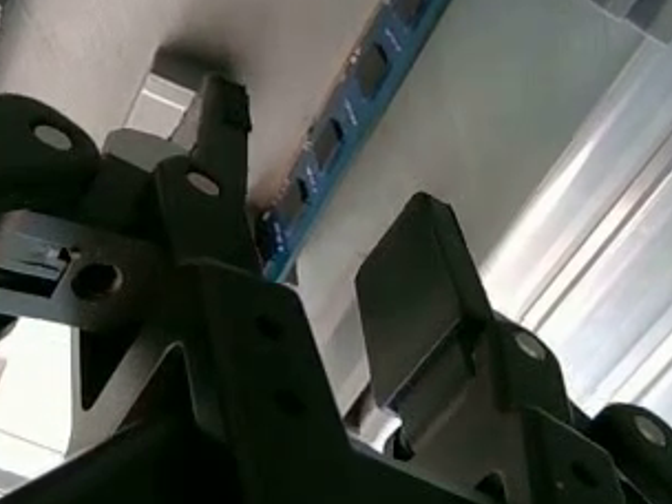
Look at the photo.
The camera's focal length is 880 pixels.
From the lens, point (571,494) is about 9.5 cm away.
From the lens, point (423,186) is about 20.1 cm away.
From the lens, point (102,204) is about 10.9 cm away.
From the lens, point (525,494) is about 9.5 cm away.
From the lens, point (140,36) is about 17.6 cm away.
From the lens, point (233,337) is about 8.7 cm away.
